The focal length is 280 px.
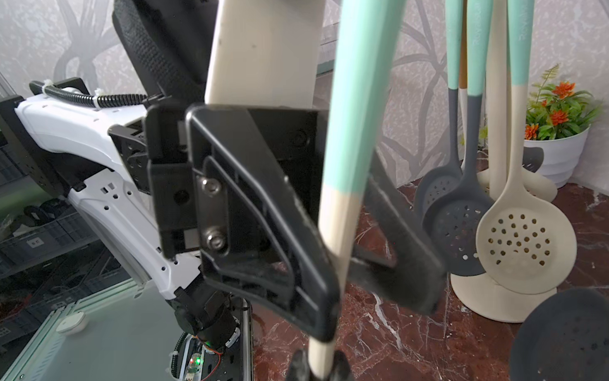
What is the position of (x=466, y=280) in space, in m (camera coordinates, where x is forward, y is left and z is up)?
(0.445, -0.269, -0.140)

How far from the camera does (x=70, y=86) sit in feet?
1.170

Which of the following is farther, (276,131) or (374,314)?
(374,314)

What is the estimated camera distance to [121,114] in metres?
0.275

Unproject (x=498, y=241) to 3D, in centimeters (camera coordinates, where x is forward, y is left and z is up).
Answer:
(32.3, -23.4, -5.7)

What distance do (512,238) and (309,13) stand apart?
0.338 meters

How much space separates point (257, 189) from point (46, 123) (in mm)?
341

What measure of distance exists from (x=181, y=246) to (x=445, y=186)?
0.395 metres

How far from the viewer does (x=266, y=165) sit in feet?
0.274

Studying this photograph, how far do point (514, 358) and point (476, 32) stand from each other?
292 mm

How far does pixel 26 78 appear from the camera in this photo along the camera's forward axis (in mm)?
596

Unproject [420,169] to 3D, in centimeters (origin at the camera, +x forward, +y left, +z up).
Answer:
(83.6, -35.3, 5.8)

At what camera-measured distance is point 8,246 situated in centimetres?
187.6

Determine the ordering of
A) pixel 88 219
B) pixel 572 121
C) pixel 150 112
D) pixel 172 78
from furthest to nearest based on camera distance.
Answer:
pixel 572 121, pixel 88 219, pixel 172 78, pixel 150 112

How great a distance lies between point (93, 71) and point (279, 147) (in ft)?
2.236

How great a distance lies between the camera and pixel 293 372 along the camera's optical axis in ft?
0.258

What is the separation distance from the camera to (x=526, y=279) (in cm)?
30.5

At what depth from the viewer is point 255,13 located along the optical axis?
10.6cm

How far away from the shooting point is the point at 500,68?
275 millimetres

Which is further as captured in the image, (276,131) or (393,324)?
(393,324)

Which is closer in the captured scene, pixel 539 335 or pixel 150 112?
pixel 150 112

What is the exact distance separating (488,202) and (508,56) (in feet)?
0.512

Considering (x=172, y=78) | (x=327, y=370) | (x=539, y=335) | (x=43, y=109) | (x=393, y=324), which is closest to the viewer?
(x=327, y=370)
